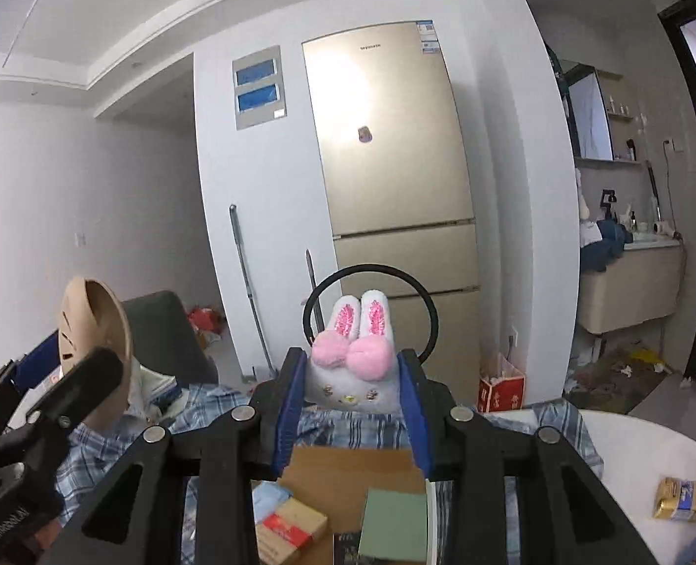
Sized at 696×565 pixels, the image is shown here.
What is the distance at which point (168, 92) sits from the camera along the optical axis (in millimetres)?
1929

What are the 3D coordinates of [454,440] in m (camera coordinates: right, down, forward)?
(0.029, 0.042, 0.070)

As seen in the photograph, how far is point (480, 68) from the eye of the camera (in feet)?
3.71

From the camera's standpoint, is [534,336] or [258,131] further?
[258,131]

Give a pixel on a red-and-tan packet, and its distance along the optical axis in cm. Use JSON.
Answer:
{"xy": [290, 534], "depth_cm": 23.0}

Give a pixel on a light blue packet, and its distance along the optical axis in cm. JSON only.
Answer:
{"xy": [270, 497], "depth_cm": 28.1}

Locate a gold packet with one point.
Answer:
(681, 497)

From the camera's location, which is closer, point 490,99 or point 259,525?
point 259,525

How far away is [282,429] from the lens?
74mm

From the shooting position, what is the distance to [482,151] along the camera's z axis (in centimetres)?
137.4

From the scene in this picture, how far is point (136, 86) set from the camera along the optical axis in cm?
160.1

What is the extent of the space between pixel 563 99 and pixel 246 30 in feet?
6.12

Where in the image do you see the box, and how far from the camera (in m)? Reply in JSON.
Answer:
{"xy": [348, 461], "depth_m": 0.341}

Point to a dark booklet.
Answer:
(348, 560)

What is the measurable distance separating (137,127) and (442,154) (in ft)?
10.05

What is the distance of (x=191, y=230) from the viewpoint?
3.13 metres

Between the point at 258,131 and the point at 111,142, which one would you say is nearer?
the point at 258,131

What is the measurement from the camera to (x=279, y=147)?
1.54 metres

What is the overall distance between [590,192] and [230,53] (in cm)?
231.6

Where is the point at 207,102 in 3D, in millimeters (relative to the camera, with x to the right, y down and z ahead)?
(-897, -1149, 1530)

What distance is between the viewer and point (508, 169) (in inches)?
45.82

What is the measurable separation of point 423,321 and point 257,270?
1063mm
